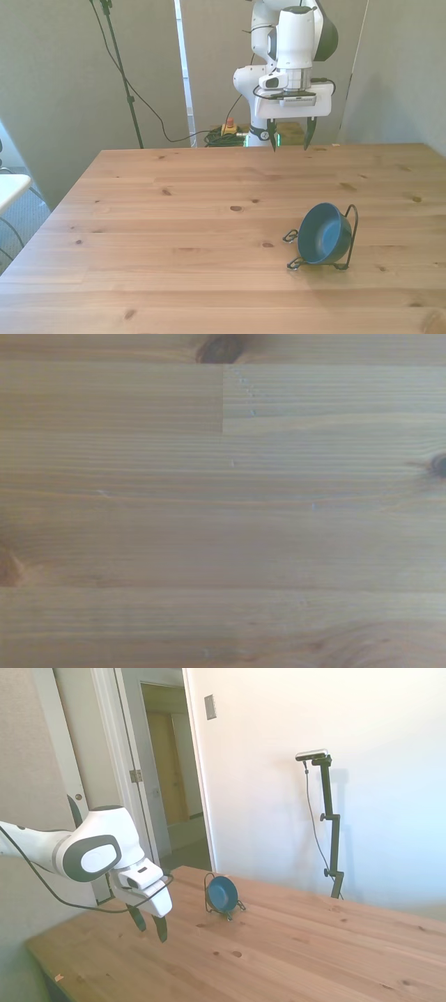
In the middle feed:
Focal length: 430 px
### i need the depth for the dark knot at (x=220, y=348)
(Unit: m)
0.269 meters.

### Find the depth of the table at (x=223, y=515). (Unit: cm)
25.1 centimeters.

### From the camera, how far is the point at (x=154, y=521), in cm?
25.1 centimeters.

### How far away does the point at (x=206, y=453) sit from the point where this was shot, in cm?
25.7 centimeters.

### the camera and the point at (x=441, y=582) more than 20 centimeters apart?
Yes.

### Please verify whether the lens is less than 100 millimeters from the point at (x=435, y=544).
No.

